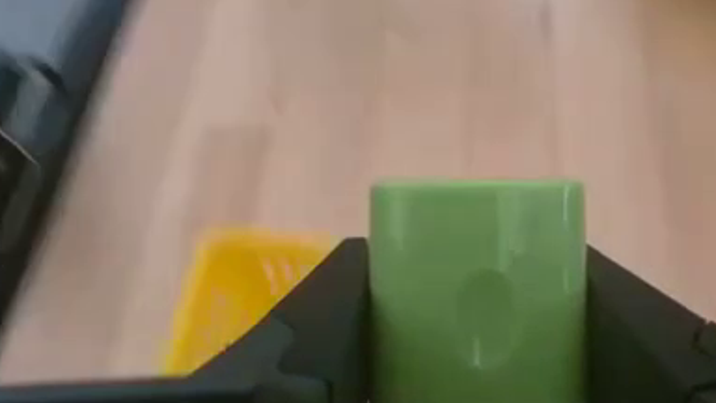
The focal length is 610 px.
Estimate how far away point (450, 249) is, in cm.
7.8
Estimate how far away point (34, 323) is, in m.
0.248
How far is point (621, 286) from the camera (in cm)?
8.8
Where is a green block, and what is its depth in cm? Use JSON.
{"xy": [474, 312], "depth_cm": 7.7}
